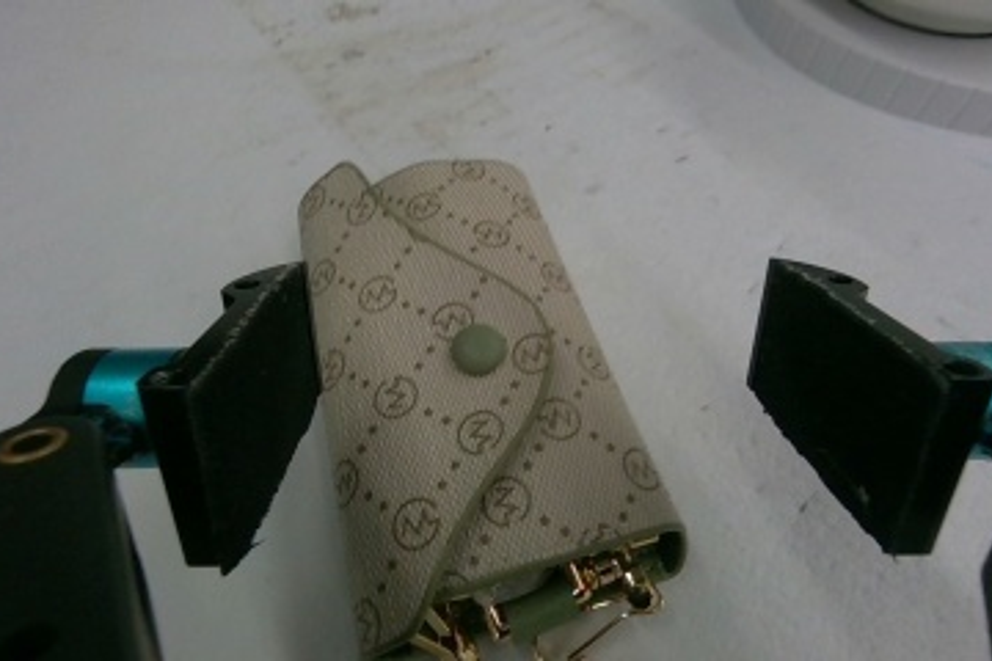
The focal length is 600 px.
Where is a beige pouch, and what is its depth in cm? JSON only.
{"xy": [513, 530], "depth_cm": 9.6}
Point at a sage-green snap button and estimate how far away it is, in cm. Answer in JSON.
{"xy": [478, 342], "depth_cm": 10.8}
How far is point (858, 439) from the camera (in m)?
0.080
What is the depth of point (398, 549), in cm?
9.4
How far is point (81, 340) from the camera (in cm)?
15.0
